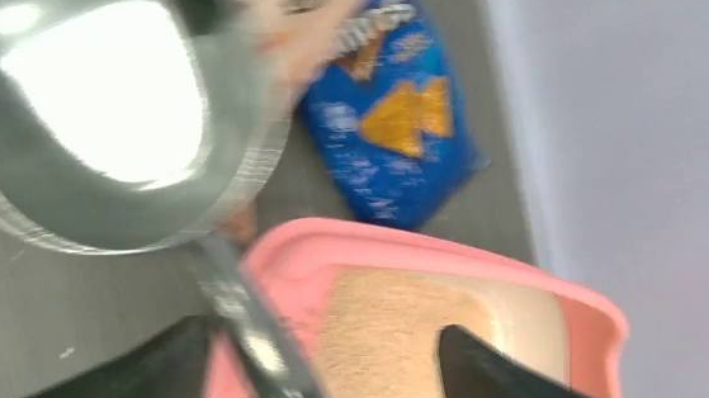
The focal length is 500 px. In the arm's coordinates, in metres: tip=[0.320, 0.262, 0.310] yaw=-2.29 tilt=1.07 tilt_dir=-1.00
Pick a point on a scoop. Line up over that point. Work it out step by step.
Scoop: pixel (104, 114)
Spot straight below the gripper: (167, 330)
Offset right in the picture ≈ -0.062 m
Offset up in the picture ≈ 0.066 m
Picture right, in the arm's axes = (cos(yaw), sin(yaw)) = (cos(-2.29), sin(-2.29)) = (-0.659, -0.752)
Picture up, in the arm's axes = (-sin(yaw), cos(yaw)) = (0.752, -0.659)
Move = offset right * picture right + offset up * picture up = -0.062 * (-0.659, -0.752) + 0.066 * (0.752, -0.659) = (0.090, 0.003) m
New position = tip + move = (0.320, 0.262) + (0.090, 0.003) = (0.410, 0.265) m
Distance to move = sqrt(0.090^2 + 0.003^2) = 0.090 m
Lined up to begin with (within 0.02 m)? 0.090 >= 0.02, so no
